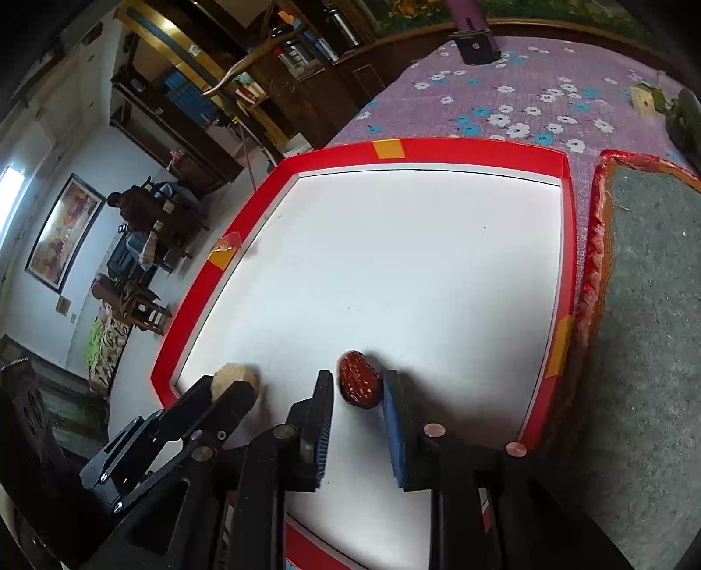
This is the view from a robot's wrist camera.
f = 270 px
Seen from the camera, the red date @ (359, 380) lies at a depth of 4.4 in.
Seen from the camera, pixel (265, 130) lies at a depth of 67.2 in.
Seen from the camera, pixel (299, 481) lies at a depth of 2.5 in.
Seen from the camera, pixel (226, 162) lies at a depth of 117.3 in.
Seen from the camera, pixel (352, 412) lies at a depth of 5.2 in.
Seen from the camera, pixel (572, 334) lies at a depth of 3.7 in.
